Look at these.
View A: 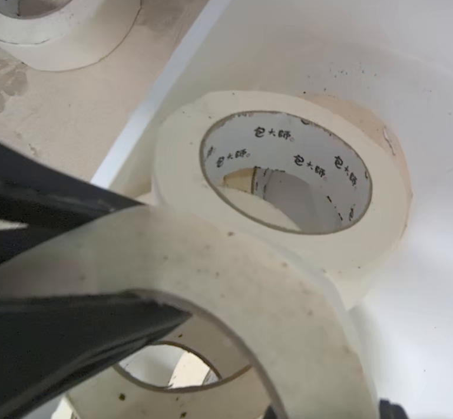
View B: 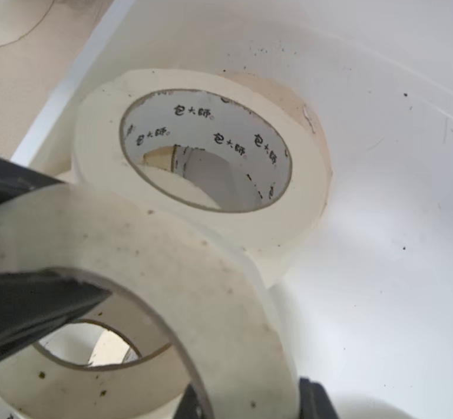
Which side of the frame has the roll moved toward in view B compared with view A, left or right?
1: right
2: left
2
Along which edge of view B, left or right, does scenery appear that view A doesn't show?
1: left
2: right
2
